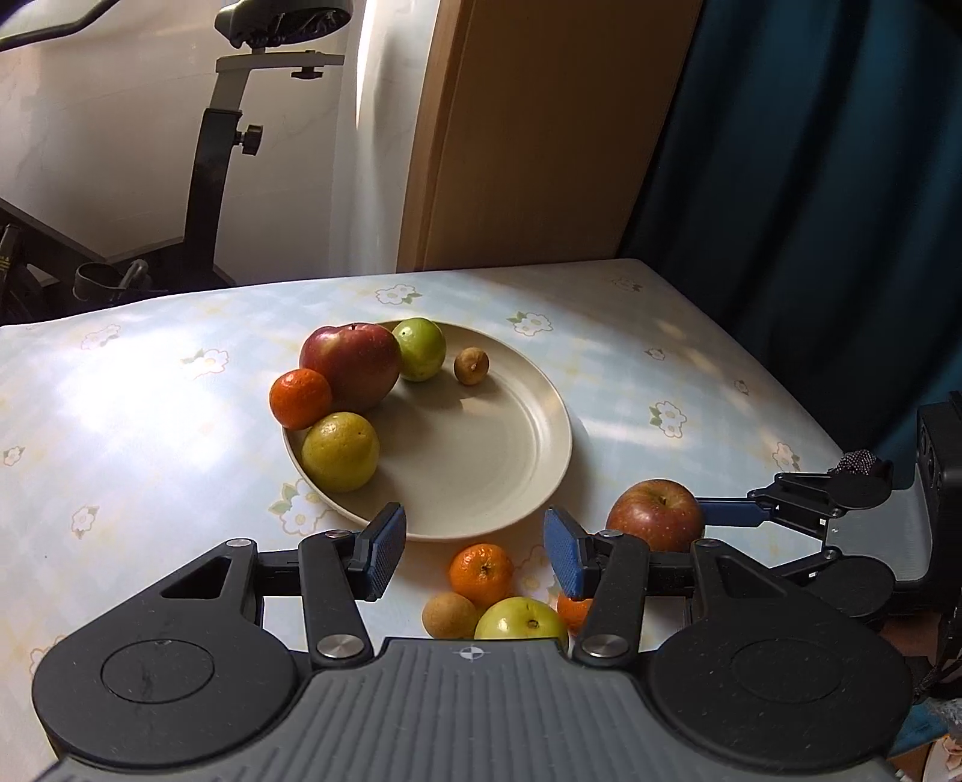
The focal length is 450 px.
<question>Set the gripper width for the yellow-green citrus: how wide is it in centimetres? Answer in a sentence.</question>
<answer>From the image, the width of the yellow-green citrus is estimated at 4.9 centimeters.</answer>
<question>What's the range from the camera to the green fruit located at (420,349) in centimetres? Answer in a sentence.</question>
<answer>The camera is separated from the green fruit located at (420,349) by 32.0 centimeters.</answer>
<question>Between the red apple located at (352,364) and the small brown fruit located at (471,366), what's the distance in centimetres? Reply in plain English.</question>
<answer>Straight-line distance, the red apple located at (352,364) to the small brown fruit located at (471,366): 9.9 centimeters.</answer>
